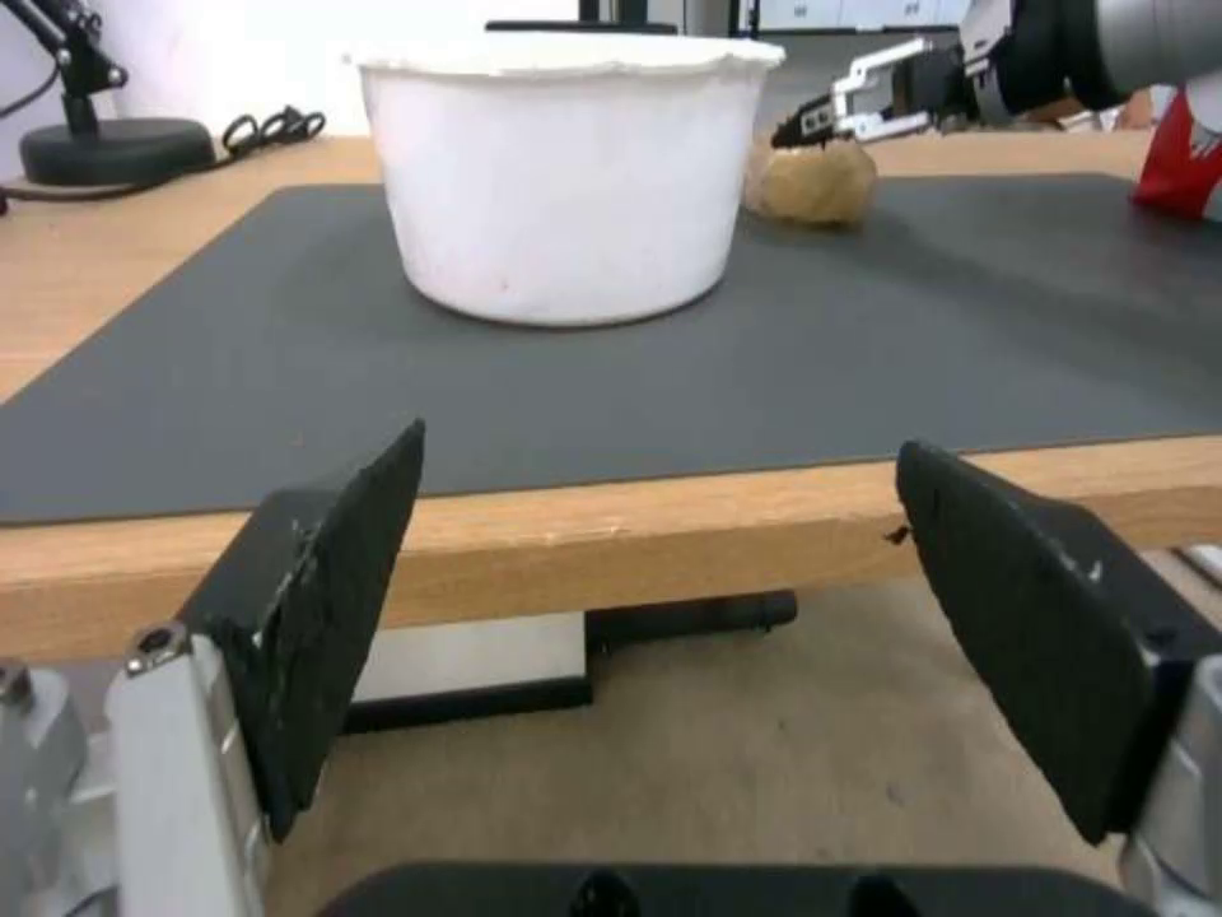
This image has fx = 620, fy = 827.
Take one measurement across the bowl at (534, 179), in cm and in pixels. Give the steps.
Physical size: about 18.6 cm
Edges: (382, 179), (744, 179)
Size in pixels = 744 - 382 = 362 px
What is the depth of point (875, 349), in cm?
30.5
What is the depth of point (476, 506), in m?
0.217
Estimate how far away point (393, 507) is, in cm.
11.4
